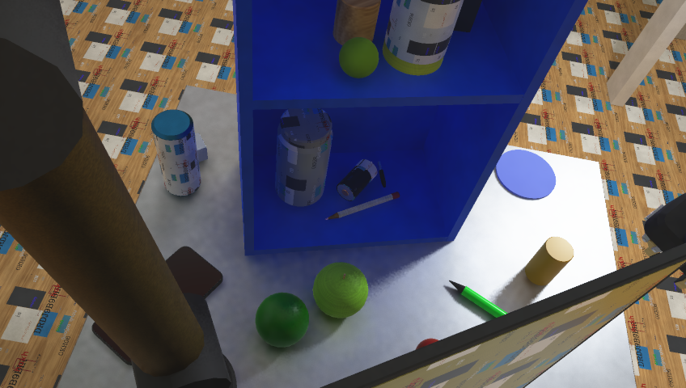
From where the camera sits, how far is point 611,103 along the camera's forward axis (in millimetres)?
2005

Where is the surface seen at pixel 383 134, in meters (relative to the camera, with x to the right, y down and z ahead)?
(0.062, -0.092, 0.875)

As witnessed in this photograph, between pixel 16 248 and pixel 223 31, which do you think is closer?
pixel 16 248

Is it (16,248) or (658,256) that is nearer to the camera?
(658,256)

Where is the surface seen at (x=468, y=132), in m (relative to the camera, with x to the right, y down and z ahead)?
(0.164, -0.079, 0.737)

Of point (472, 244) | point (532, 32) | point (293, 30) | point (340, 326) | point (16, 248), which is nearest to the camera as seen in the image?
point (532, 32)

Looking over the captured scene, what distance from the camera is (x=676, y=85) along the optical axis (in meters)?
2.12

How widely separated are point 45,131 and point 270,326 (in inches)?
19.46

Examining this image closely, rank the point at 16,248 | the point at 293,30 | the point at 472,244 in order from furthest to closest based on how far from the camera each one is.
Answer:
the point at 16,248 > the point at 472,244 > the point at 293,30

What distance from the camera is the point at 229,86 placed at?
1.84 meters

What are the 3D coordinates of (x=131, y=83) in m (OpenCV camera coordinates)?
(-0.669, -0.349, 1.793)

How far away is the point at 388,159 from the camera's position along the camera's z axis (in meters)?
0.90

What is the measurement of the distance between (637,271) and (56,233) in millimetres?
333

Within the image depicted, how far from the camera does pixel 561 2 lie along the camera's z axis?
1.703 ft

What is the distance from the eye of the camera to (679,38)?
2289 mm

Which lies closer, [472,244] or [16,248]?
[472,244]

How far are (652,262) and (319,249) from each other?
0.50m

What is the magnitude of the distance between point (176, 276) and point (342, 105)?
346 millimetres

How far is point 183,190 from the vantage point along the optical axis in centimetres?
81.3

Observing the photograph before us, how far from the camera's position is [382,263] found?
31.75 inches

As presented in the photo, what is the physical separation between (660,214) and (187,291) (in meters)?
0.56

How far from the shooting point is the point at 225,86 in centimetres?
183.7

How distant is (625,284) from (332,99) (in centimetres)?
31.3
